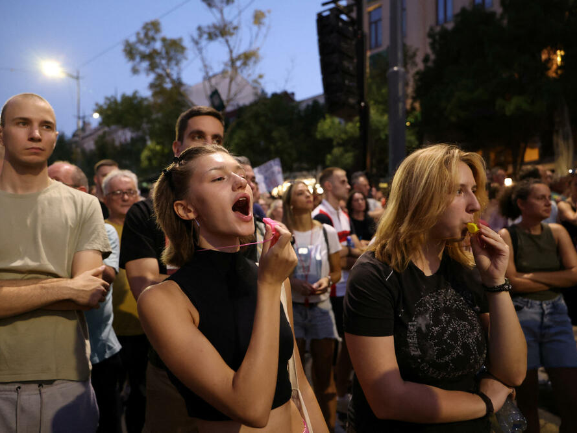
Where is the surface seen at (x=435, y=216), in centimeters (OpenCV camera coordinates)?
(65, 0, 205)

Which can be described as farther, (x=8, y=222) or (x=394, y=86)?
(x=394, y=86)

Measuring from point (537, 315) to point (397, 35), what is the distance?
14.4ft

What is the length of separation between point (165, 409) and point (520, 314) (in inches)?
103

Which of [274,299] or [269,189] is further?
[269,189]

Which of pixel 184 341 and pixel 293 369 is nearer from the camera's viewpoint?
pixel 184 341

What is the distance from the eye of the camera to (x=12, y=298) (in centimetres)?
211

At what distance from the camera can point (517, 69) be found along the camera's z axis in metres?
19.8

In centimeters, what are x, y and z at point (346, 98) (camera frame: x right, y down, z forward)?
(111, -223, 881)

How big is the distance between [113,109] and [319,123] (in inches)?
583

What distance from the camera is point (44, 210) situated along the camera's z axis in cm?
233

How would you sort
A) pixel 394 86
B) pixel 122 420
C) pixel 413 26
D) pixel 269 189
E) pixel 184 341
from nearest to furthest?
1. pixel 184 341
2. pixel 122 420
3. pixel 394 86
4. pixel 269 189
5. pixel 413 26

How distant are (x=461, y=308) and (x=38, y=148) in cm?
215

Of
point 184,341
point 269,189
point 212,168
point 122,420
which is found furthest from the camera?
point 269,189

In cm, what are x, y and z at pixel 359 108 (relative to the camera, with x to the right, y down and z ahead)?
(137, -207, 891)

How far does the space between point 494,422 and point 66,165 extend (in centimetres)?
435

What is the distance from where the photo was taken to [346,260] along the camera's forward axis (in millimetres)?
5279

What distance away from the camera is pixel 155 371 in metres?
2.46

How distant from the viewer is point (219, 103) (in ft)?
31.5

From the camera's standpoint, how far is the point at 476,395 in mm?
1951

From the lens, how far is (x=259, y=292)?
1.54 meters

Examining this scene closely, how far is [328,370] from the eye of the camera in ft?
13.6

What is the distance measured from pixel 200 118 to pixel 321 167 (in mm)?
30796
